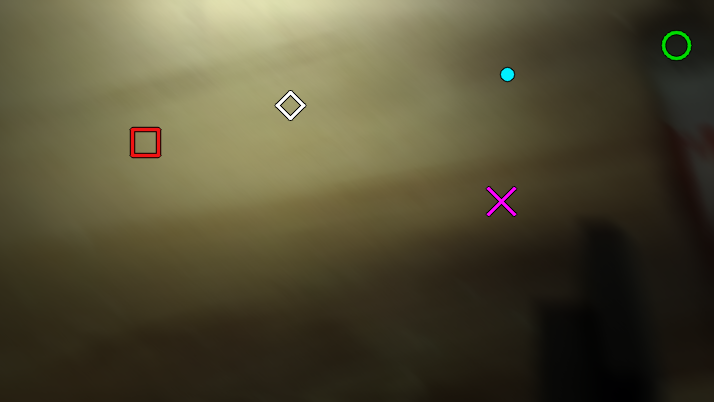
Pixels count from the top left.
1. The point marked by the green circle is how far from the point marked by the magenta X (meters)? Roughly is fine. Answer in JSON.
{"value_m": 0.06}
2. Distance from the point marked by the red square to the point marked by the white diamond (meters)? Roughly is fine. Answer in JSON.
{"value_m": 0.03}
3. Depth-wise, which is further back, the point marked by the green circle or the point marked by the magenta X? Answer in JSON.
{"value": "point marked by the magenta X"}
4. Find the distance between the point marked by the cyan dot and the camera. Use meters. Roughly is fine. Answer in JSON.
{"value_m": 0.21}
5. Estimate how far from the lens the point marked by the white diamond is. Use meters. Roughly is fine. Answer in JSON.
{"value_m": 0.22}
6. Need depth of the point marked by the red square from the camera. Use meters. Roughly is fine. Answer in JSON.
{"value_m": 0.22}
